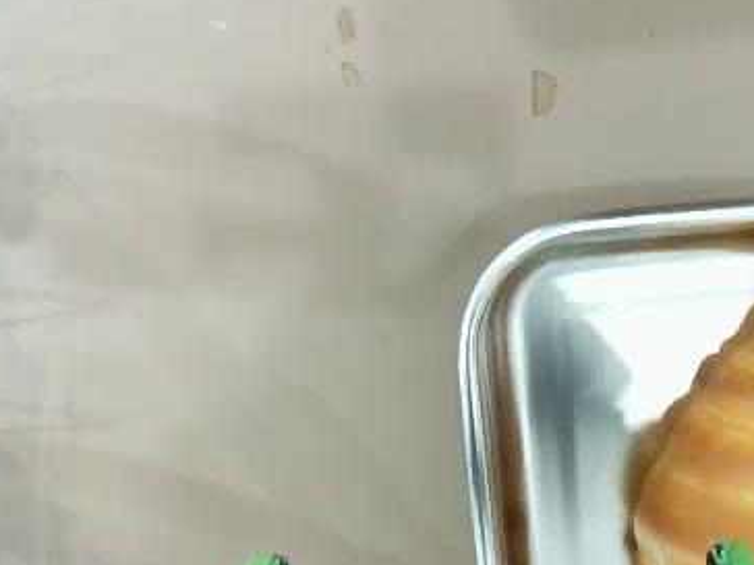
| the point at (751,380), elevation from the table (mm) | 23 |
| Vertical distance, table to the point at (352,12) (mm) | 0 |
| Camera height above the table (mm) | 212 |
